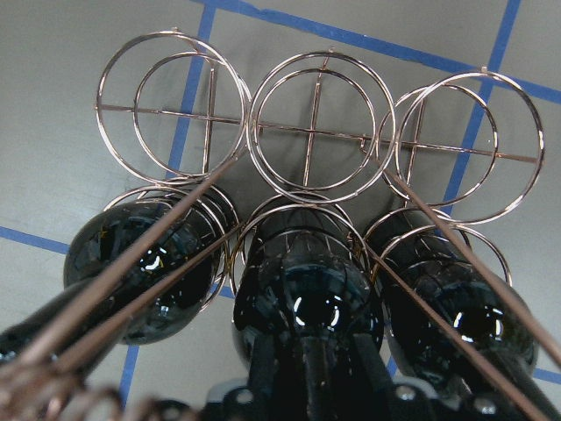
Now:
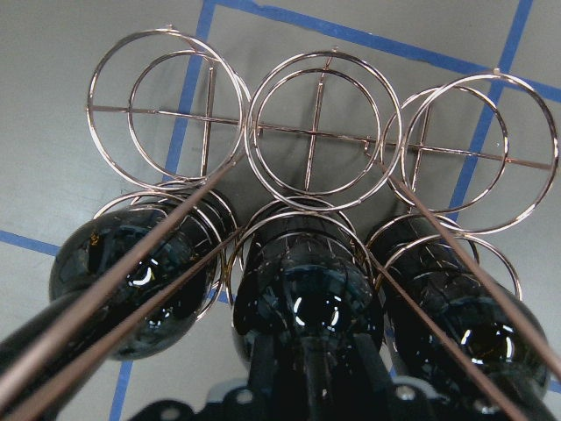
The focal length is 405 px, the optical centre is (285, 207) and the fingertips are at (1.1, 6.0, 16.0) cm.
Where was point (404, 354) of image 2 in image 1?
[401, 340]
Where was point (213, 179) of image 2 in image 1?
[216, 173]
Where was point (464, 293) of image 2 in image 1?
[456, 278]
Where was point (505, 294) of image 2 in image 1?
[495, 279]
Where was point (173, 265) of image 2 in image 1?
[181, 254]
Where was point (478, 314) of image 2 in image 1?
[469, 297]
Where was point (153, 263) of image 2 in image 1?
[162, 252]
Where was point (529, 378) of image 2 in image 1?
[518, 355]
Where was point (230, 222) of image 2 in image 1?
[232, 217]
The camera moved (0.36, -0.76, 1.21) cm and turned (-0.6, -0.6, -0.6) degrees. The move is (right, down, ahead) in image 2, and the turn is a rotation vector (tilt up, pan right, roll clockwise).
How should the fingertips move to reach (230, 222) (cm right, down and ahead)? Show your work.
Same point in image 1: (232, 217)
Lens distortion: small
Without the rotation = (232, 217) rotated by (0.6, 0.6, 0.6) degrees = (236, 212)
Shift in y = 212 - 222 = -10 px
Pixels from centre = 212 - 207 = 5 px
Depth = (focal length · move down - pixels from centre · move ahead) / shift = (405 · (-0.76) - 5 · 1.21) / (-10) = (-307.8 - 6.05) / (-10) = -313.85 / (-10) = 31.4 cm
Right of the camera = (x - centre x) · depth / focal length = (230 - 285) · 31.4 / 405 = -4.3 cm
Down from the camera = (y - centre y) · depth / focal length = (222 - 207) · 31.4 / 405 = 1.2 cm
From the fingertips = (right, down, depth) - fingertips = (-4.3, 1.2, 31.4) - (1.1, 6.0, 16.0) = (-5.4, -4.8, 15.4) cm
If I closed now, would that point be between the fingertips? no
